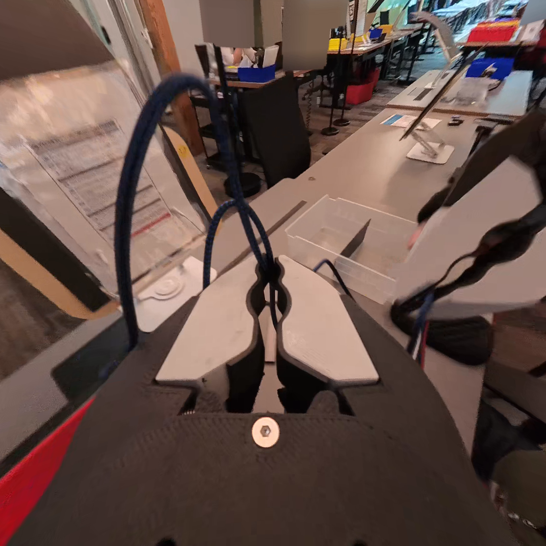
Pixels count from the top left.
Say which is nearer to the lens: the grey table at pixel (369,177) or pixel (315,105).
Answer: The grey table at pixel (369,177)
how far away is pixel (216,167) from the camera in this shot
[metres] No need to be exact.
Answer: 2.70 m
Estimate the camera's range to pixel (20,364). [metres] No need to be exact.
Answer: 1.25 m
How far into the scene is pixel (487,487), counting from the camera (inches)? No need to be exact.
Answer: 15 in
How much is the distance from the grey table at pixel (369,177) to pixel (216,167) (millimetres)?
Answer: 2190 mm
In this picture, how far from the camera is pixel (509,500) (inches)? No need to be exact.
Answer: 14 in
